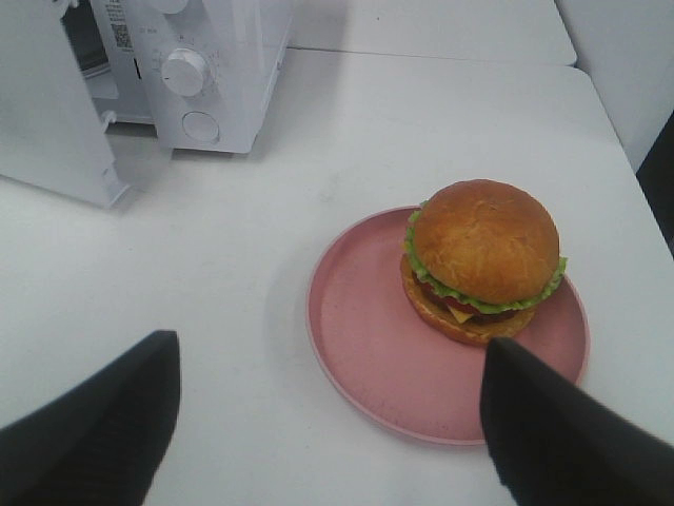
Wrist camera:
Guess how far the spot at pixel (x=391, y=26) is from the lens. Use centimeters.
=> 73.9 centimeters from the camera.
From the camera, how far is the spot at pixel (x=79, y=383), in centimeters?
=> About 37.5 centimeters.
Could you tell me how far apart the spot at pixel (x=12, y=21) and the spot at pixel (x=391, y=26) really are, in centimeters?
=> Roughly 50.5 centimeters.
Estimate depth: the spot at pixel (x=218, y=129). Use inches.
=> 20.1 inches or so.
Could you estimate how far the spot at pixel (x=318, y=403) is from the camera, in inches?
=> 14.4 inches from the camera.
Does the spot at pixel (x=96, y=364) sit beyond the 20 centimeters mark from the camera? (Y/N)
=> Y
